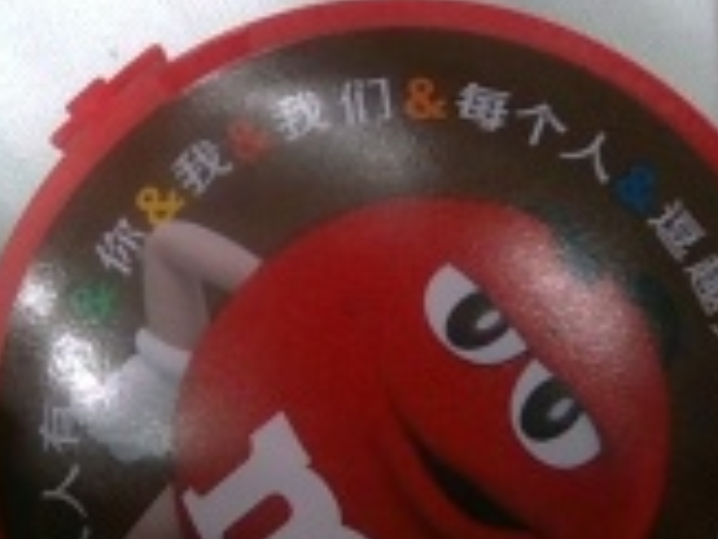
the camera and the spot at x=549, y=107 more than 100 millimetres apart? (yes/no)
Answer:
no
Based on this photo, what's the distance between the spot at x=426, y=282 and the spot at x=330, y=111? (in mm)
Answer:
Roughly 13 millimetres in a straight line.
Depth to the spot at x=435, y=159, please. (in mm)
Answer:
It's about 63 millimetres away.
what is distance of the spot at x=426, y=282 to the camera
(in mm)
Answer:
Depth: 63 millimetres.
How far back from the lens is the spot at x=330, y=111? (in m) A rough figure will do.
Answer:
Somewhere near 0.06 metres.
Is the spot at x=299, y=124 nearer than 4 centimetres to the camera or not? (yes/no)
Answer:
no
